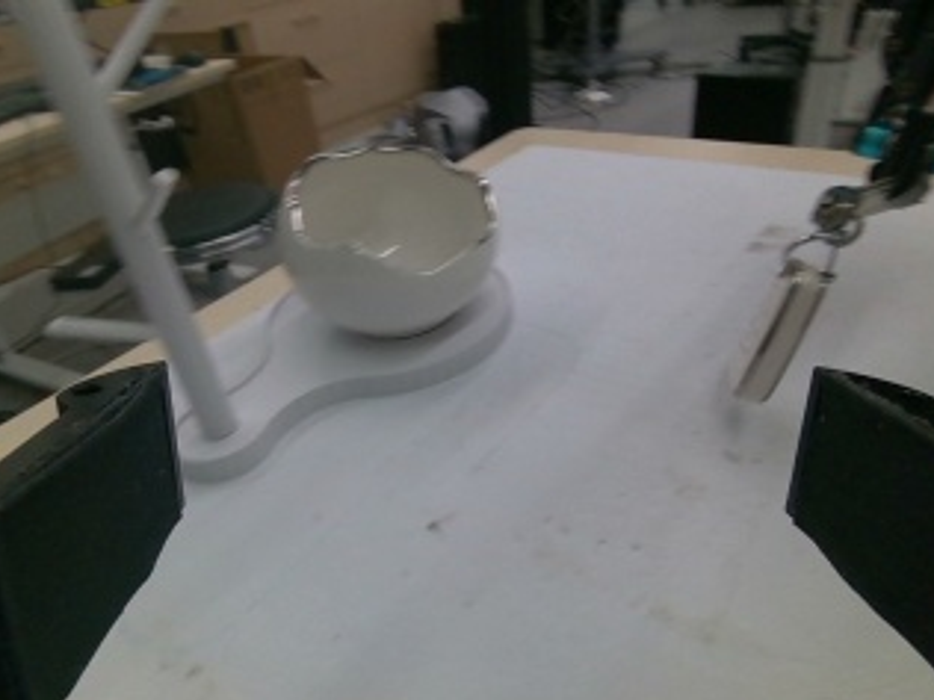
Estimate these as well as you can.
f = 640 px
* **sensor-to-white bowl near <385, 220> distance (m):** 0.44
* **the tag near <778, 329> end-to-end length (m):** 0.07
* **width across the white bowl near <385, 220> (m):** 0.12
